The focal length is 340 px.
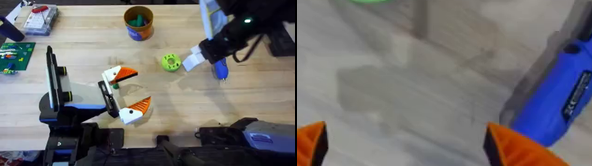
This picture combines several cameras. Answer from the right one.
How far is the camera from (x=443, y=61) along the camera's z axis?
0.348 metres

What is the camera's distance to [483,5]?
0.336 m

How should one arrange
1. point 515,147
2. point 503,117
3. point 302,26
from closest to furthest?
point 515,147
point 302,26
point 503,117

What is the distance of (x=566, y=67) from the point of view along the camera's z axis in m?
0.334

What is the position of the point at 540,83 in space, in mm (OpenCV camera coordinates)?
(93, 2, 355)

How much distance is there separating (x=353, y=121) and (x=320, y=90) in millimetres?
47

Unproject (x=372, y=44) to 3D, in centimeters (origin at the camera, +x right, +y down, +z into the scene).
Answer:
(-7.0, -3.7, 33.0)

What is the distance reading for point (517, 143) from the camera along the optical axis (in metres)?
0.159

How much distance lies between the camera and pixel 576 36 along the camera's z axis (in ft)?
1.135

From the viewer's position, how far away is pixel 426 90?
0.354 m

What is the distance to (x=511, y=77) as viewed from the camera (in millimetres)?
365

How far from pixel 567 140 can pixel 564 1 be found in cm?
15.3

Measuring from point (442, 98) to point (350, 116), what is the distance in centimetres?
9.8

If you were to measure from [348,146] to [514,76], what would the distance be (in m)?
0.190

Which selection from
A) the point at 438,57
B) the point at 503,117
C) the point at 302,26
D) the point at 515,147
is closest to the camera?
the point at 515,147

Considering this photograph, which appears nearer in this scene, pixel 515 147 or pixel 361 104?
pixel 515 147

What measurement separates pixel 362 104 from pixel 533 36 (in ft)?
0.601

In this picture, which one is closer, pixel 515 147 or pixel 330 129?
pixel 515 147

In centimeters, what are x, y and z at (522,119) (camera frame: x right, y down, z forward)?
(7.7, 3.7, 35.5)

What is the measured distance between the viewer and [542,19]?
0.351m

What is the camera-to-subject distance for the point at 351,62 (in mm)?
331

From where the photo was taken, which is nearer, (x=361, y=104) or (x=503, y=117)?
(x=361, y=104)

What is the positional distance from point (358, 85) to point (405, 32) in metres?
0.071
